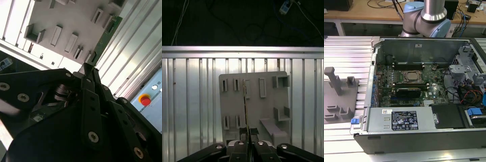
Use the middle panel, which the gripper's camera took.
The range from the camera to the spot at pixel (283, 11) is 125.9 cm.
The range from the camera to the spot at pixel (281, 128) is 40.8 cm.
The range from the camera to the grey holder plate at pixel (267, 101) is 40.6 cm.
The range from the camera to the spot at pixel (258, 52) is 41.8 cm.
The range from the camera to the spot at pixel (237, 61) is 41.0 cm.
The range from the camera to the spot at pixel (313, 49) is 42.3 cm.
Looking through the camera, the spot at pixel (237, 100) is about 40.0 cm away.
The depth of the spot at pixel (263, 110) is 40.5 cm.
